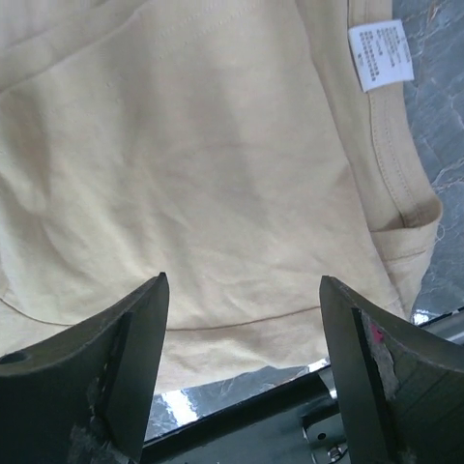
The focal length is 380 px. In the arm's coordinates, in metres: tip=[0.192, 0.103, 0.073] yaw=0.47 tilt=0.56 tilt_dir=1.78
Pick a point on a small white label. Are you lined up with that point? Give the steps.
Small white label: pixel (380, 48)
Going straight down, the gripper lands at: (227, 238)
Offset right in the image ≈ 0.078 m
Offset up in the image ≈ 0.094 m
Image right, in the arm's axes = (cos(yaw), sin(yaw)) = (cos(0.47), sin(0.47)) = (0.892, 0.453)
Image up, in the arm's axes = (-sin(yaw), cos(yaw)) = (-0.453, 0.892)
Move = offset right × image right + offset up × image up = 0.078 × (0.892, 0.453) + 0.094 × (-0.453, 0.892) = (0.027, 0.119) m
New position = tip + move = (0.192, 0.103) + (0.027, 0.119) = (0.219, 0.222) m
Distance to move = √(0.027² + 0.119²) = 0.122 m
Lined up (within 0.02 m)? 0.122 ≥ 0.02, so no
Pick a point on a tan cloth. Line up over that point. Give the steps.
Tan cloth: pixel (199, 140)
Going straight down, the gripper lands at: (227, 238)
Offset right in the image ≈ -0.012 m
Offset up in the image ≈ 0.052 m
Image right, in the arm's axes = (cos(yaw), sin(yaw)) = (cos(0.47), sin(0.47)) = (0.892, 0.453)
Image up, in the arm's axes = (-sin(yaw), cos(yaw)) = (-0.453, 0.892)
Move = offset right × image right + offset up × image up = -0.012 × (0.892, 0.453) + 0.052 × (-0.453, 0.892) = (-0.034, 0.041) m
New position = tip + move = (0.192, 0.103) + (-0.034, 0.041) = (0.158, 0.144) m
Distance to move = √((-0.034)² + 0.041²) = 0.053 m
Lined up before moving (within 0.02 m)? 0.053 ≥ 0.02, so no
